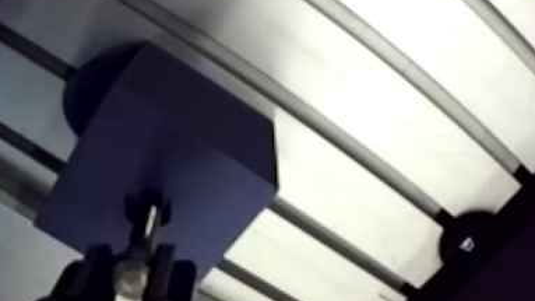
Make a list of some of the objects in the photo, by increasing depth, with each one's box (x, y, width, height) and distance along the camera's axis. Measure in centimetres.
dark purple box: [36, 45, 242, 232]; 19.3 cm
black plastic part: [63, 43, 78, 94]; 24.6 cm
black plastic part: [437, 210, 57, 53]; 28.1 cm

